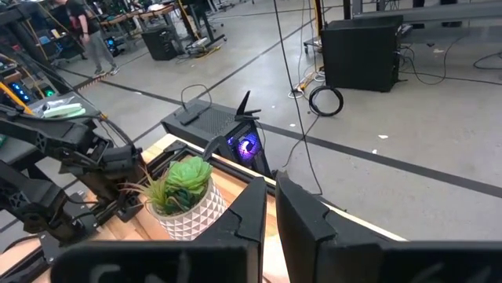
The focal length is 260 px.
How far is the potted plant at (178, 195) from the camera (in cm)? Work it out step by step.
Real size ~ 13.5 cm
Opposite edges: (155, 216), (211, 167)
Size in pixels = sqrt((211 - 155)**2 + (216 - 167)**2) = 74 px
Distance = focal length * real size / size in pixels = 260 * 13.5 / 74 = 47.4 cm
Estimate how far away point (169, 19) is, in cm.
491.2
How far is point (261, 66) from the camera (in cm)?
356.8
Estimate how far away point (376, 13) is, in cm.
224.6
